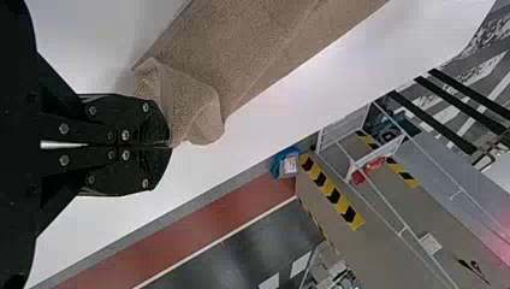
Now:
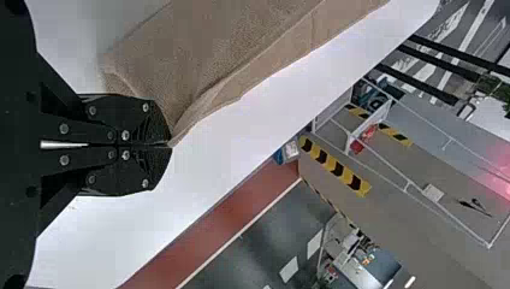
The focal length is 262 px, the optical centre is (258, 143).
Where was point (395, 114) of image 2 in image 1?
[405, 151]
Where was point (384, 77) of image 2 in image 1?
[402, 110]
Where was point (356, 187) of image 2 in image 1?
[349, 219]
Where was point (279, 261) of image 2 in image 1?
[261, 274]
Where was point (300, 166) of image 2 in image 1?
[297, 184]
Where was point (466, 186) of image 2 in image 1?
[468, 244]
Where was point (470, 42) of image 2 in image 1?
[501, 93]
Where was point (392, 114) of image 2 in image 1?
[402, 151]
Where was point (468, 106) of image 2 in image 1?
[487, 157]
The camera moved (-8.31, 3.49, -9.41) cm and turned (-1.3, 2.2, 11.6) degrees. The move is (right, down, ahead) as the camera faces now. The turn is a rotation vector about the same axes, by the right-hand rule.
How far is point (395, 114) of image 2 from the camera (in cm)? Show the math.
Same point in image 1: (405, 151)
Lens distortion: small
With the camera's turn undone = (405, 151) rotated by (1.3, -2.2, -11.6) degrees = (390, 117)
Parallax in x = 390 - 395 = -5 px, too small to triangulate
Estimated depth ≈ 264.1 cm
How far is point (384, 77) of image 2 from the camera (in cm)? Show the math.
Same point in image 1: (402, 110)
Lens distortion: small
With the camera's turn undone = (402, 110) rotated by (1.3, -2.2, -11.6) degrees = (380, 78)
Parallax in x = 380 - 384 = -4 px, too small to triangulate
Estimated depth ≈ 294.8 cm
